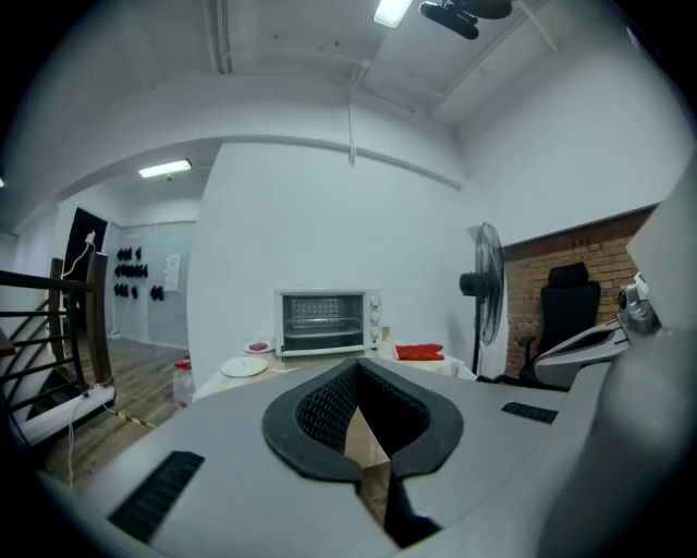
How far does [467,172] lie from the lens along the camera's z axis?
1.508 metres

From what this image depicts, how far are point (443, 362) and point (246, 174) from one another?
147.9cm

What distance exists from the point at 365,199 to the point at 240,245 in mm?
883

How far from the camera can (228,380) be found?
35.3 cm

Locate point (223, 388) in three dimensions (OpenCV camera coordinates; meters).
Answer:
(-0.329, 0.284, 0.313)

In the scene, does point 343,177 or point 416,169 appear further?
point 416,169

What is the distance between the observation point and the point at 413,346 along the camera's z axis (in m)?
0.660

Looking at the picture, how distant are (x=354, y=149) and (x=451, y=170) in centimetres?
111.2

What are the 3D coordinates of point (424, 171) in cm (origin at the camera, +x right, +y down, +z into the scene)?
(67.8, -100.4, 131.7)

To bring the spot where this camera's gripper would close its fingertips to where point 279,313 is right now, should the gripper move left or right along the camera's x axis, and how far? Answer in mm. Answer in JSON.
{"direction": "left", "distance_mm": 268}

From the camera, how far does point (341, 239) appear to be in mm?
1036

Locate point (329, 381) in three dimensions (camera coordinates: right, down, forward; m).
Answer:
(-0.012, 0.056, 0.079)

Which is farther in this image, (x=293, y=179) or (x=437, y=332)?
(x=437, y=332)

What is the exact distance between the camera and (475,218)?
1.452 m

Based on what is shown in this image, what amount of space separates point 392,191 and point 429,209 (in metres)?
0.380

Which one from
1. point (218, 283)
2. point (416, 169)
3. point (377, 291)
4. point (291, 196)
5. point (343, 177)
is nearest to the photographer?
point (377, 291)

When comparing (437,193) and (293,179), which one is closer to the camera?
(293,179)

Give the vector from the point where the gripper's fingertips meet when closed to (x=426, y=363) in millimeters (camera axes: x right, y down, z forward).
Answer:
(247, 239, 392)

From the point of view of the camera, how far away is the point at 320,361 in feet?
1.819

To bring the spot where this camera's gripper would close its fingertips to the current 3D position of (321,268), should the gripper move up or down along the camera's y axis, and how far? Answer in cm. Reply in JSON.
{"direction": "up", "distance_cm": 11.2}

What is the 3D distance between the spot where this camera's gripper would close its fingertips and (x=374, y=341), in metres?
0.589

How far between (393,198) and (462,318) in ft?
3.897

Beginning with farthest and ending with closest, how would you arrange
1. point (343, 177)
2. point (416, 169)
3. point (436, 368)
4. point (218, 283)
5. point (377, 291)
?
point (416, 169), point (343, 177), point (218, 283), point (377, 291), point (436, 368)

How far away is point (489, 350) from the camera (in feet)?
4.215

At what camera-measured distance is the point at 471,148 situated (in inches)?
55.08

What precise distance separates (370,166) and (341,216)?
55.4 cm

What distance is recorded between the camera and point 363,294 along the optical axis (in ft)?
2.168
